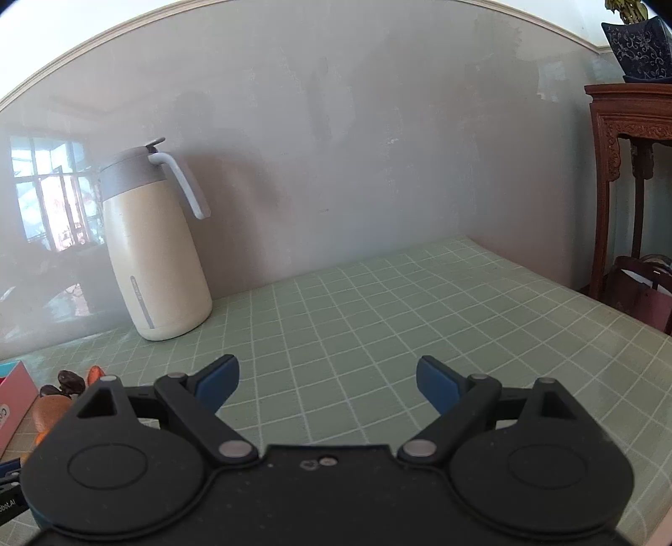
Distance from camera: which is greater, the spot at column 240, row 432 or the spot at column 348, row 86?
the spot at column 348, row 86
Work out how far the spot at column 305, row 222 is from the spot at column 534, row 98. (Unit: inches) Write numbers in words.
twenty-four inches
Which is further off, the spot at column 530, row 230 or the spot at column 452, row 342?
the spot at column 530, row 230
Check whether the distance from the camera to the spot at column 305, row 222 exceeds 30 inches. True or false?
false
